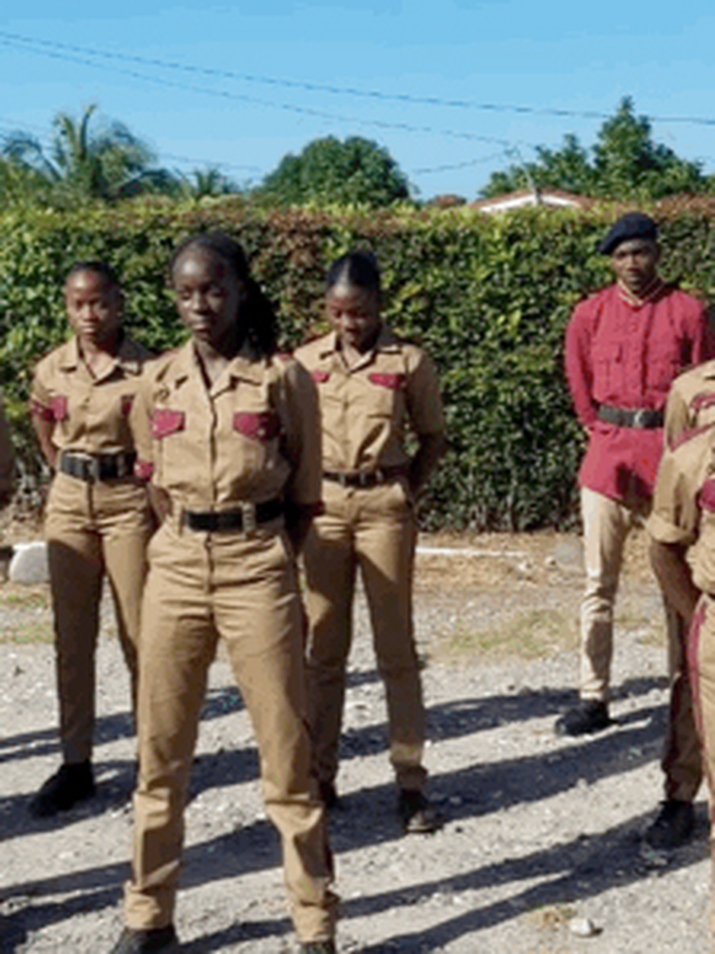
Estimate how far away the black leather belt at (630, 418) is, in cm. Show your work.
Endpoints: (597, 414), (663, 421)
True size: about 25.9 cm
Size in pixels = sqrt((663 - 597)^2 + (421 - 414)^2) = 66 px
Focal length: about 1660 px
Depth = focal length * true size / size in pixels = 1660 * 25.9 / 66 = 651.4 cm
